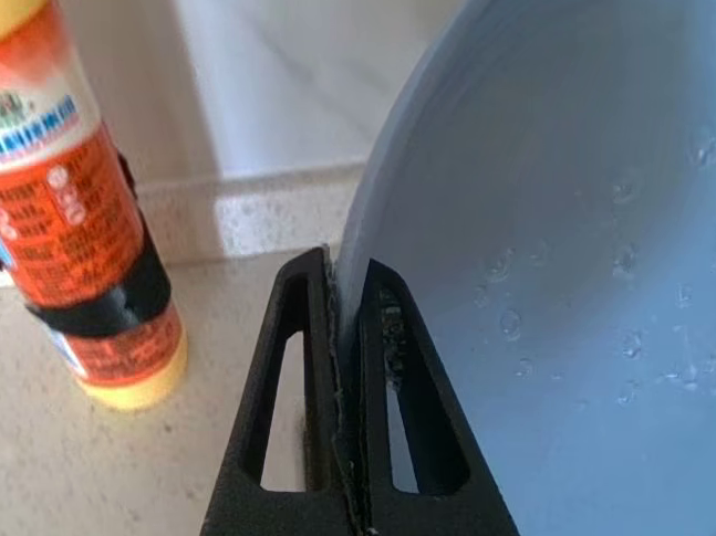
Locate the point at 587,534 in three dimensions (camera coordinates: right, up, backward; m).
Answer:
(0.059, -0.070, -0.196)

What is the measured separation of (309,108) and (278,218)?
0.07 meters

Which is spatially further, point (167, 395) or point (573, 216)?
point (167, 395)

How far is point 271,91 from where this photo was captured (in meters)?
0.33

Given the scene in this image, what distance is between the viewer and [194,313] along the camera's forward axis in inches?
14.63

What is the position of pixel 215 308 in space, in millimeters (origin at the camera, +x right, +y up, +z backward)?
(-75, -22, -373)

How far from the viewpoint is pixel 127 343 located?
0.951 ft

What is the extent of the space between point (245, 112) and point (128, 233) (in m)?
0.10

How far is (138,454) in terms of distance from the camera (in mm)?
316

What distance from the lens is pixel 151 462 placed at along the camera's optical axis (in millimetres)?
314

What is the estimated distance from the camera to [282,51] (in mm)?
316

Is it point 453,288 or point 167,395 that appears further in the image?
point 167,395

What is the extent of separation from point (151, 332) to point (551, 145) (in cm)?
18.8

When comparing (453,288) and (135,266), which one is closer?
(453,288)

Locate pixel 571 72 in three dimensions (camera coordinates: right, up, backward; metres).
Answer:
(0.046, 0.042, -0.167)

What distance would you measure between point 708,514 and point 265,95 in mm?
235

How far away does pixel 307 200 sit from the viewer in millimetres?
374

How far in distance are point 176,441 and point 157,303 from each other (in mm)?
71

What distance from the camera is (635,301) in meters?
0.20

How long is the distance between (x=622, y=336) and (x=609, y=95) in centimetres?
6.2

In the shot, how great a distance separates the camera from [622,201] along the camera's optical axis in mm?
187
